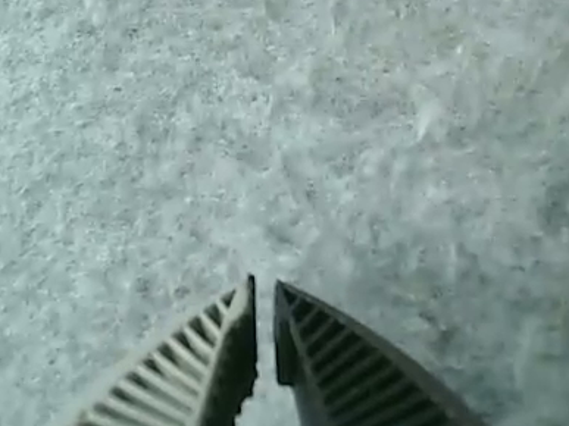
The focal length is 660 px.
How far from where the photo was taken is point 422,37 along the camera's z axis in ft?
0.62

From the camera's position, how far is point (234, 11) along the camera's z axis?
213 mm

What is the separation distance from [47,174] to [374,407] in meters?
0.15

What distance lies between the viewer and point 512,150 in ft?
0.56

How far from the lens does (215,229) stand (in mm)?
187

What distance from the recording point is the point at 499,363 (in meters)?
0.15

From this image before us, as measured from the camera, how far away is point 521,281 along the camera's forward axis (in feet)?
0.52

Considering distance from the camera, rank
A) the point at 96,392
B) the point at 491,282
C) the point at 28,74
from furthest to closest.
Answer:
the point at 28,74 > the point at 491,282 > the point at 96,392

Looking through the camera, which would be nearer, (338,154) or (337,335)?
(337,335)

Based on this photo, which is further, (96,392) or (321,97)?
(321,97)

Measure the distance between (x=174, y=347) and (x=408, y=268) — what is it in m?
0.07

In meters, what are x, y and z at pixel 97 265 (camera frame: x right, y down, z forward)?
(-0.053, 0.015, 0.194)

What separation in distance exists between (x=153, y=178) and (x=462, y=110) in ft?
0.30

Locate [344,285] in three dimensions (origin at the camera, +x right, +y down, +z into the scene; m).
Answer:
(0.015, 0.019, 0.170)

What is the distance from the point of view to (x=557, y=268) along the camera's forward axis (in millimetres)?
156

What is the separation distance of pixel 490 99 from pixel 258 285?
0.08 metres

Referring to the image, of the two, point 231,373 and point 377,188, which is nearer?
point 231,373

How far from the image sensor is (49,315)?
19.3 centimetres

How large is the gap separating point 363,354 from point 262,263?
74 millimetres

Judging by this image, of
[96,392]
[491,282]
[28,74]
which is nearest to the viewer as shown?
[96,392]

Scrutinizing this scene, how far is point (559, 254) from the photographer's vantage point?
6.17 inches

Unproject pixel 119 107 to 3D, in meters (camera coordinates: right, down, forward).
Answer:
(-0.052, -0.033, 0.213)
